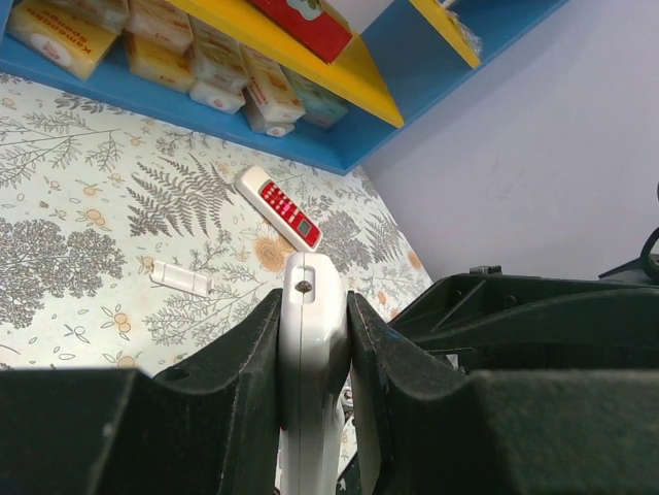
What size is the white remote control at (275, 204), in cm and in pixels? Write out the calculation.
Actual size ≈ 13.2 cm
Edges: (243, 172), (316, 247)
Size in pixels = √((316 - 243)² + (247 - 172)²) = 105 px
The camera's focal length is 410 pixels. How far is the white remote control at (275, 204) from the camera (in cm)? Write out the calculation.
Distance from the camera = focal length · actual size / size in pixels = 410 · 13.2 / 105 = 51.5 cm
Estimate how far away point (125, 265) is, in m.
0.34
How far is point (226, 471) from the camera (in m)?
0.06
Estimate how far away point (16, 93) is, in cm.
34.8
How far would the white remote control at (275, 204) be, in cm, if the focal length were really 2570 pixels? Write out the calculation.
Distance from the camera = focal length · actual size / size in pixels = 2570 · 13.2 / 105 = 323.1 cm
